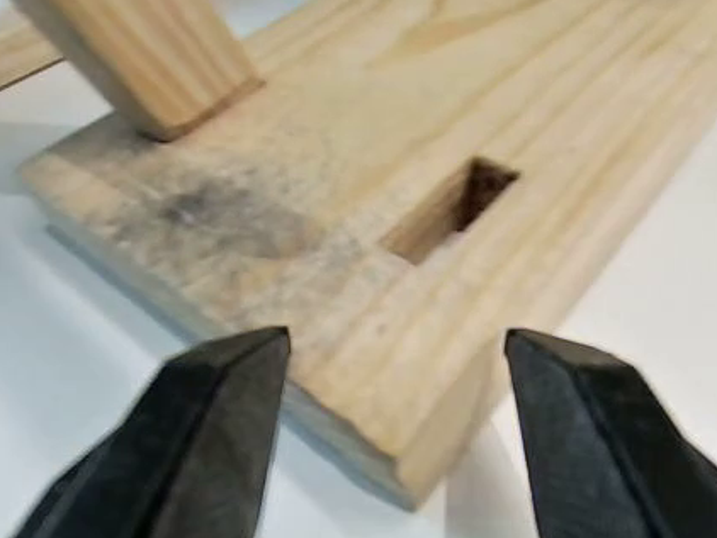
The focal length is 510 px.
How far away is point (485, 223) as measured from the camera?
0.391 feet

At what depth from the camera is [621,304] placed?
0.120m

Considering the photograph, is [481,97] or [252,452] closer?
[252,452]

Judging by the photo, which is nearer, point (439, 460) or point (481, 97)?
point (439, 460)

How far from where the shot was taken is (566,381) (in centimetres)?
7.0

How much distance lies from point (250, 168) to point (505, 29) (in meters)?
0.096

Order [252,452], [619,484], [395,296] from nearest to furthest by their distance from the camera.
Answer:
[619,484] → [252,452] → [395,296]

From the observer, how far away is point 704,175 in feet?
0.474

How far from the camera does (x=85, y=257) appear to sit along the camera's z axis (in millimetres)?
159

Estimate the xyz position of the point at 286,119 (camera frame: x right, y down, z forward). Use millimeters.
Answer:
(-21, -43, 158)

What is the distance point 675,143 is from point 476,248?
0.068 m

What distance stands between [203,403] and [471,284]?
63mm

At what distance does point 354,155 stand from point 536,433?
8.9 centimetres

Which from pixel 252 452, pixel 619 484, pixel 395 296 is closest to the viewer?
pixel 619 484

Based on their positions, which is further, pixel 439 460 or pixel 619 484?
pixel 439 460

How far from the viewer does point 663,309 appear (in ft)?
0.382

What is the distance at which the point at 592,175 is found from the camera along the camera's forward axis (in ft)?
0.411

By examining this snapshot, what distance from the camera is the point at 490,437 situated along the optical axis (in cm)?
10.5

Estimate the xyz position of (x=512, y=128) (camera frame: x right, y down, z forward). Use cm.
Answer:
(4.1, -3.7, 14.0)

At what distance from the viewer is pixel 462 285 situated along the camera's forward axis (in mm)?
108

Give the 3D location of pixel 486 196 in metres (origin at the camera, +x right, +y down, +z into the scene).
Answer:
(0.034, -0.019, 0.137)

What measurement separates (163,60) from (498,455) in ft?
0.447

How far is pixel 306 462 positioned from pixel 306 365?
0.022 meters
